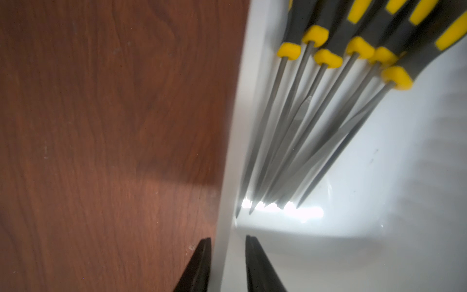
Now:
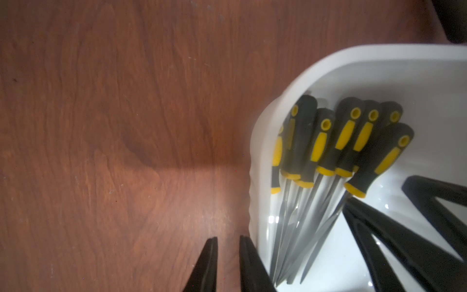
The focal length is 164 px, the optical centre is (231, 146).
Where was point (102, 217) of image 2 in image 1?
[103, 86]
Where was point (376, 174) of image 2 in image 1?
moved
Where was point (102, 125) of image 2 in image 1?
out of view
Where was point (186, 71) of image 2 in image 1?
out of view
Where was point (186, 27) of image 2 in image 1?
out of view
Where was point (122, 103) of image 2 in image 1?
out of view
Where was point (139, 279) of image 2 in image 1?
[143, 177]
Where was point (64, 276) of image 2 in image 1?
[59, 158]
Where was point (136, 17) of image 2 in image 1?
out of view
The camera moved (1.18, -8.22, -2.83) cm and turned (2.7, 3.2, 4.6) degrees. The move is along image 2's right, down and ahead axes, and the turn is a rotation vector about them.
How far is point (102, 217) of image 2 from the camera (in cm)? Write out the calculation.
In image 1: (103, 86)
Lens distortion: small, but non-square pixels can throw off triangulation
Depth by eye ~ 13.8 cm
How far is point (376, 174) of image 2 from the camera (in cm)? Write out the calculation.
In image 1: it moved, so can't triangulate
Depth by eye ~ 12.6 cm
